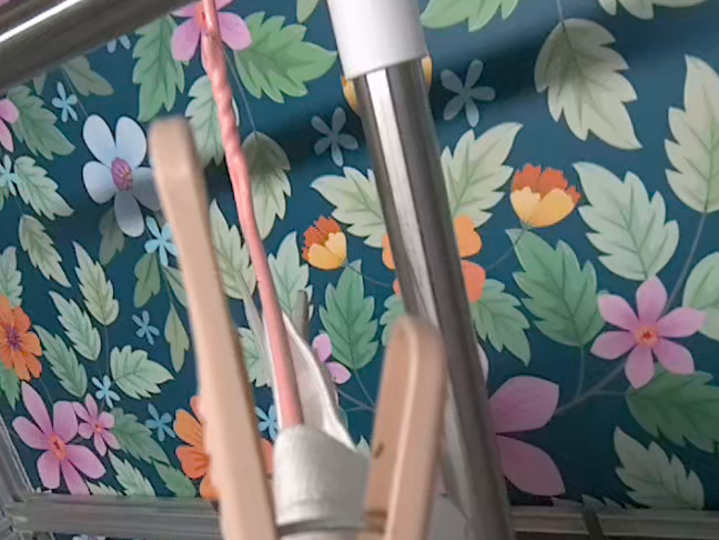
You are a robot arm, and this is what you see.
The depth of the point at (447, 142) is 47.2 centimeters.
The depth of the point at (528, 233) is 46.2 centimeters.
The depth of the point at (710, 380) is 43.1 centimeters.
The depth of the point at (665, 17) is 40.0 centimeters.
The depth of the point at (398, 23) is 21.7 centimeters.
